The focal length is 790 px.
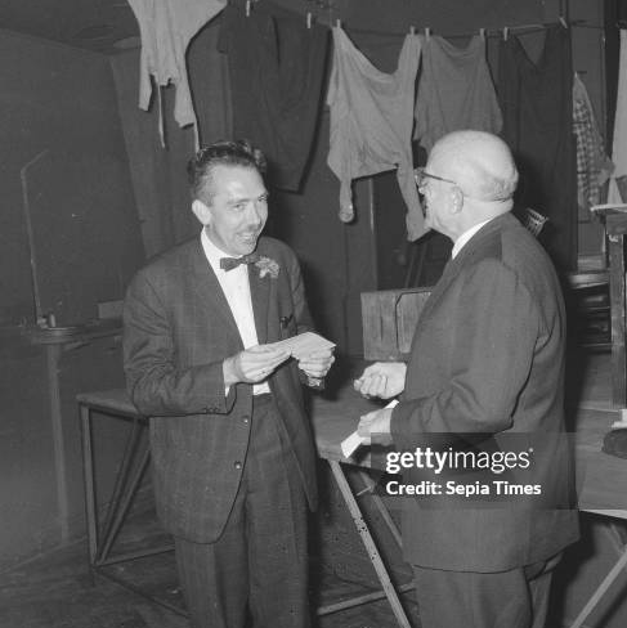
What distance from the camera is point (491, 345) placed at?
1898 mm

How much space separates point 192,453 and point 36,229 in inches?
134

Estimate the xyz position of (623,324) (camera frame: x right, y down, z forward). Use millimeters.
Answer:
(1281, 46, 3295)

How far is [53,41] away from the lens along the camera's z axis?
223 inches

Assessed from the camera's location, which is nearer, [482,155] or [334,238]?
[482,155]

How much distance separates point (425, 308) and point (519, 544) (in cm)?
66

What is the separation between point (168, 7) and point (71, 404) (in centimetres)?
275

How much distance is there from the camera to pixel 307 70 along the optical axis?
20.2ft

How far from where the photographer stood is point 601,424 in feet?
10.4

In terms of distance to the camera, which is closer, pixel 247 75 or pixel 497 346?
pixel 497 346

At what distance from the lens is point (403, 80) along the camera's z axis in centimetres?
680

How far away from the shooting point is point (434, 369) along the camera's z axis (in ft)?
6.70

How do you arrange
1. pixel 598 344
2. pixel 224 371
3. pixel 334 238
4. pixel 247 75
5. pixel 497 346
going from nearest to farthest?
pixel 497 346 < pixel 224 371 < pixel 598 344 < pixel 247 75 < pixel 334 238

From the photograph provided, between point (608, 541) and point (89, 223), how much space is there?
4.14 metres

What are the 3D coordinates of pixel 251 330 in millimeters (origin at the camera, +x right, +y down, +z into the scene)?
(-209, 55, 2674)

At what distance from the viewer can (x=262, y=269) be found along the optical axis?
2662 mm

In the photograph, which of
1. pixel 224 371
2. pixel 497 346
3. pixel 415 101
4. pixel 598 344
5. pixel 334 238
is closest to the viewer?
pixel 497 346

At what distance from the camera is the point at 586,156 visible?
7.18m

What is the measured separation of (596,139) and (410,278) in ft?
7.43

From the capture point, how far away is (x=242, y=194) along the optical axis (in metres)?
2.51

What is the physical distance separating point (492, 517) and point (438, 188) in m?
0.87

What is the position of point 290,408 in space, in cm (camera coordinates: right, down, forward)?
(-8, 32, 264)
